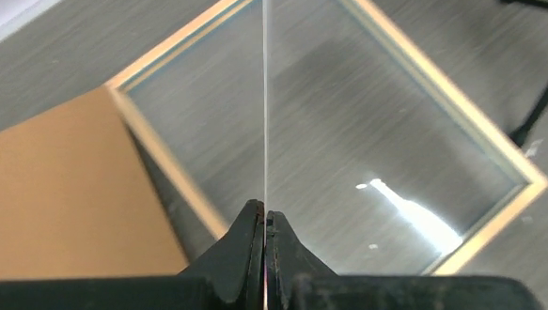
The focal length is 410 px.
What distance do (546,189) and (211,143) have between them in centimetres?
41.1

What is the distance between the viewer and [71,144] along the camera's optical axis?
0.46 metres

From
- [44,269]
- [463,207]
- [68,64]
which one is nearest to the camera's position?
[44,269]

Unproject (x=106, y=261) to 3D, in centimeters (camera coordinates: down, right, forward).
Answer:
(11.7, -18.3, 43.9)

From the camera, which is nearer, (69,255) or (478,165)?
(69,255)

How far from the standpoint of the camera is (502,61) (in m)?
0.53

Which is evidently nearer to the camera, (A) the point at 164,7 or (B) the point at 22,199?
(B) the point at 22,199

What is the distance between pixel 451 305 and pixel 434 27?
577mm

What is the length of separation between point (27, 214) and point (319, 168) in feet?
1.10

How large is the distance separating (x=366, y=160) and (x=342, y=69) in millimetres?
123

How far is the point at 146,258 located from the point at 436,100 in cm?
39.9

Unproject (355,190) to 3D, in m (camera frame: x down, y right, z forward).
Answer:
(0.043, 0.098, 0.487)

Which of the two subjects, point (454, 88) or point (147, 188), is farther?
point (454, 88)

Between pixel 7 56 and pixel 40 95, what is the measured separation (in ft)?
0.25

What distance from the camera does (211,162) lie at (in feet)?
1.63

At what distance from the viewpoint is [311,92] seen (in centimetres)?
51.8

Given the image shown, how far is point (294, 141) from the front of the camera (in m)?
0.50

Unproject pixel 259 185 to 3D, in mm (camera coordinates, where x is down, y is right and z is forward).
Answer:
(37, -17, 491)

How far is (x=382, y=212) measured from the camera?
48.0 centimetres

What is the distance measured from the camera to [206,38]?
1.761 ft

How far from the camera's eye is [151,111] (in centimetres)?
51.3

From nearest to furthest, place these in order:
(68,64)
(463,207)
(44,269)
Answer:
(44,269), (463,207), (68,64)

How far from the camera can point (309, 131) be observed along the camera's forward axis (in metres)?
0.51
